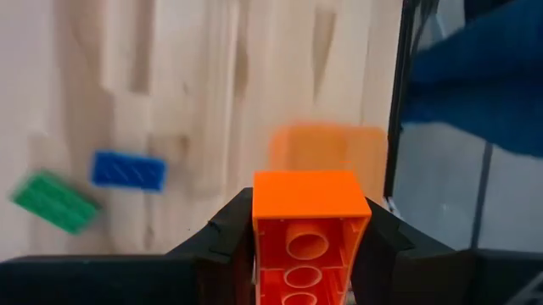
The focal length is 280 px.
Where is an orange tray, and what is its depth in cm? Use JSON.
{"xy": [327, 147], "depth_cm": 36.4}
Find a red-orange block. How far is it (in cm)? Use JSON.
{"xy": [311, 199], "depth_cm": 7.7}
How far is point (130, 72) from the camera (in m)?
0.276
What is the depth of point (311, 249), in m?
0.082
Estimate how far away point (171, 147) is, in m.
0.298
